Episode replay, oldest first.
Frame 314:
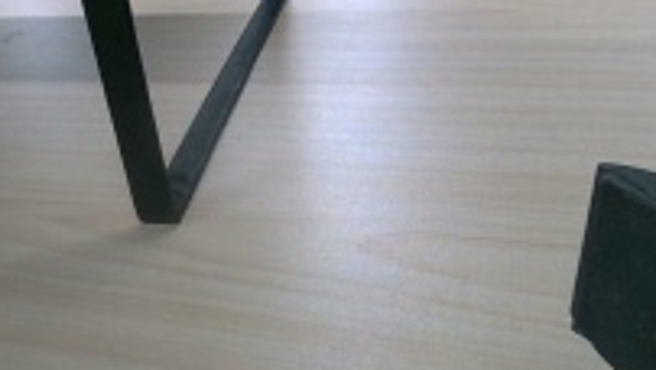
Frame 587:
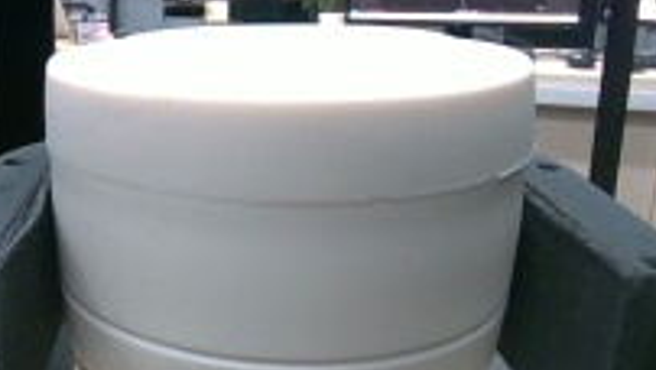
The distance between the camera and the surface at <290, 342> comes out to 0.06 meters.
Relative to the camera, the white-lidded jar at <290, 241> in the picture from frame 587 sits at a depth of 0.06 meters.
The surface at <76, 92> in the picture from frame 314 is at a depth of 0.23 meters.
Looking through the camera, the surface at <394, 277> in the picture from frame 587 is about 0.07 meters away.
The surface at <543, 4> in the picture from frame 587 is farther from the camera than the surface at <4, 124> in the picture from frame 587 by 0.64 meters.
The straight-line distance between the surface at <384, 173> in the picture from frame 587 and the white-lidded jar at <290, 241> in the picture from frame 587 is 0.01 meters.
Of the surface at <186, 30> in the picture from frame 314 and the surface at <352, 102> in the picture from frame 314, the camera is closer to the surface at <352, 102> in the picture from frame 314.
